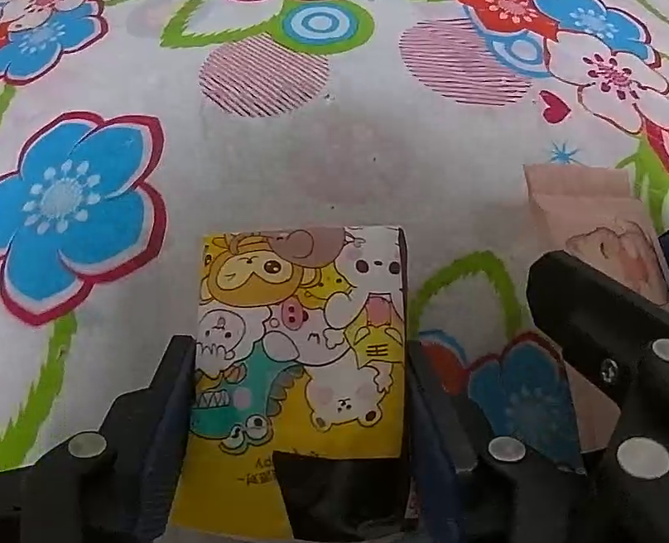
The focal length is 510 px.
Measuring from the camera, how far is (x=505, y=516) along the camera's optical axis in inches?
2.64

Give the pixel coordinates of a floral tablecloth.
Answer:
(288, 103)

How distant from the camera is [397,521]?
9.3 cm

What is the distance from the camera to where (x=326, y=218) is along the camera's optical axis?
0.158 meters

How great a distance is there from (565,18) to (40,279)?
0.269 metres

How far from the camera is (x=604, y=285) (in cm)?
9.0

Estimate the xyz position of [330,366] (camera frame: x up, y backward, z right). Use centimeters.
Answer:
(-2.0, -10.5, -0.1)

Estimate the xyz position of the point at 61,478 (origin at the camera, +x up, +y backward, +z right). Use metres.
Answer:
(-0.033, -0.066, -0.041)

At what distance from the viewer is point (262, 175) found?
167 millimetres

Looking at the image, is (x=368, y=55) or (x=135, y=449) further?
(x=368, y=55)

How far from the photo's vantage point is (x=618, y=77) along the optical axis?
19.9 cm

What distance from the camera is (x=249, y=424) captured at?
98 millimetres

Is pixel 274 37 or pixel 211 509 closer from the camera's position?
pixel 211 509

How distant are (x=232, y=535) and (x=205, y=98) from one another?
0.157 metres

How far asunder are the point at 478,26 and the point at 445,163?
0.094 meters

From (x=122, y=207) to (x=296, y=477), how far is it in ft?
0.364

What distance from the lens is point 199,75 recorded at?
0.194m

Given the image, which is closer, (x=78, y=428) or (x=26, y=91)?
(x=78, y=428)
